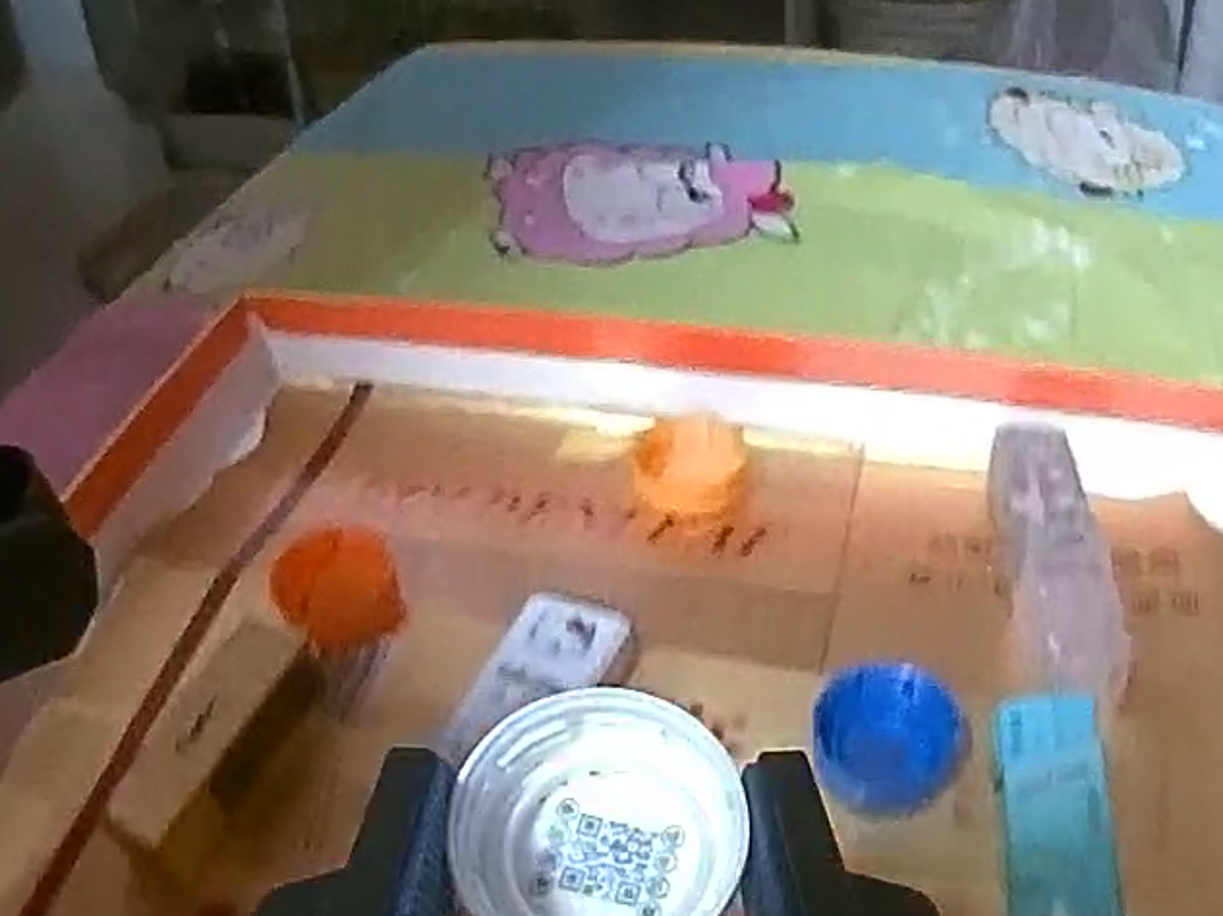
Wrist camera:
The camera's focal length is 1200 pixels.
(1) To centre the blue cap @ x=889, y=735 in the next shot, should the wrist yaw right or left?
Solution: right
(2) Dragging the blue cap @ x=889, y=735 to the right in the image: toward the centre or away from the centre?
Solution: away from the centre
(3) To group a napkin with the teal box @ x=1055, y=833, which side of the photo, left or right, should it be placed on?
Solution: right
(4) If the robot turned its wrist camera as little as possible so that the teal box @ x=1055, y=833 ended up dead centre, would it turn left or right?
Solution: right
